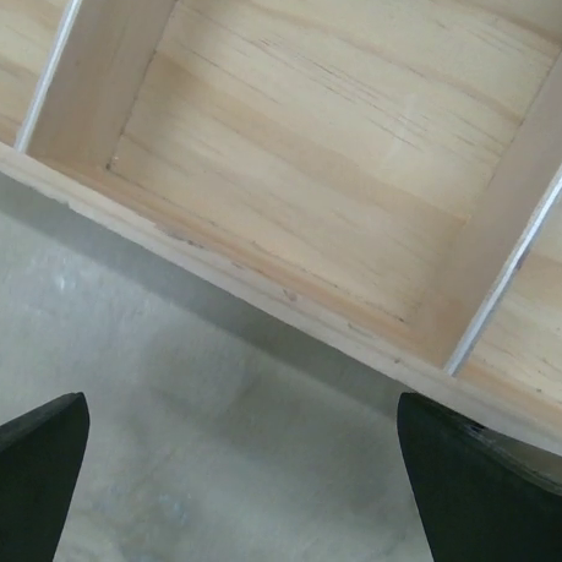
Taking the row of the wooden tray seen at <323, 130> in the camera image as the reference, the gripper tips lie below it.
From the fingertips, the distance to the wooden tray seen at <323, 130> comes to 8.4 cm.
